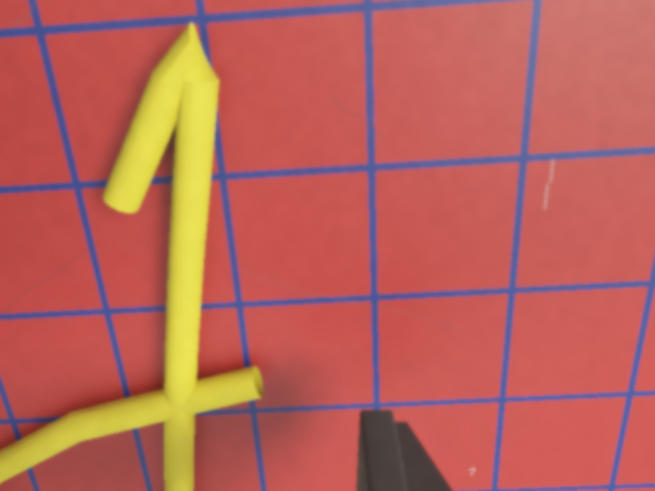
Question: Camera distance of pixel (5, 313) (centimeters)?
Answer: 11 centimeters

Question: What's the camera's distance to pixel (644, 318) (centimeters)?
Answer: 12 centimeters

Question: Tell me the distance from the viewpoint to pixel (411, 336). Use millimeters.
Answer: 117 millimeters

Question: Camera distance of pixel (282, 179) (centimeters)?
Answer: 10 centimeters

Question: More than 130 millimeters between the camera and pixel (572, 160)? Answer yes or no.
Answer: no

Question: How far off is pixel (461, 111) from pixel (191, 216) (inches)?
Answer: 2 inches

